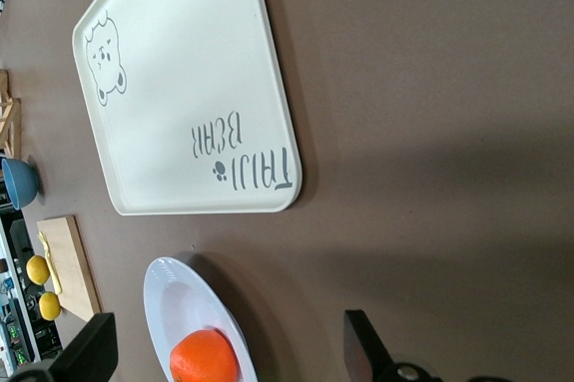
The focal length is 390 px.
How do I get my jaws over to the orange seen at [205, 366]? Need all three directions. A rough figure will do. 4 centimeters to the left; 15 centimeters down; 20 centimeters forward.
Check whether the plate seen at [182, 306] lies right of the TCP. (yes/no) No.
If the end effector travels 17 centimeters straight along where it's pointed, does it stop short of the plate seen at [182, 306]? (yes/no) Yes.
